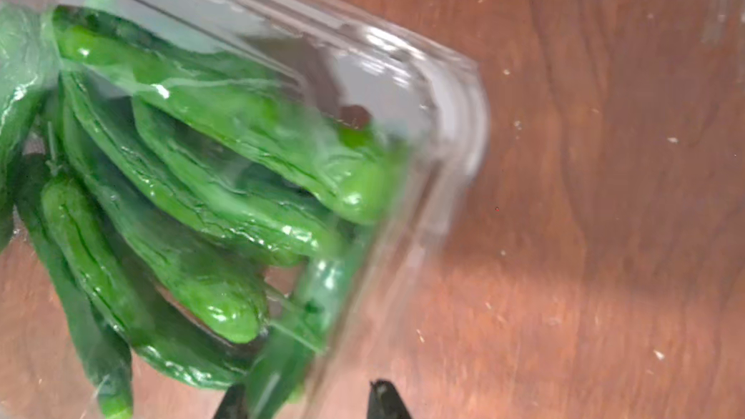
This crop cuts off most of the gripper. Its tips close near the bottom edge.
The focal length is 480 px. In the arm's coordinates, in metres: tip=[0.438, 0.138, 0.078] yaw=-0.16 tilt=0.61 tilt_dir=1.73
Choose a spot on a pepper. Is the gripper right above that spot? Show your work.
Pepper: pixel (103, 350)
Going straight down, the gripper lands at: (367, 333)
Error right in the picture ≈ -0.077 m
Error up in the picture ≈ -0.002 m
Picture right, in the arm's axes = (cos(yaw), sin(yaw)) = (cos(-0.16), sin(-0.16)) = (0.987, -0.159)
Picture up, in the arm's axes = (-sin(yaw), cos(yaw)) = (0.159, 0.987)
Move = error right * picture right + error up * picture up = -0.077 * (0.987, -0.159) + (-0.002) * (0.159, 0.987) = (-0.076, 0.010) m
Target = tip + move = (0.438, 0.138) + (-0.076, 0.010) = (0.362, 0.148) m
Length of the move = sqrt((-0.076)^2 + 0.010^2) = 0.077 m
Lined up (within 0.02 m)? 0.077 >= 0.02, so no
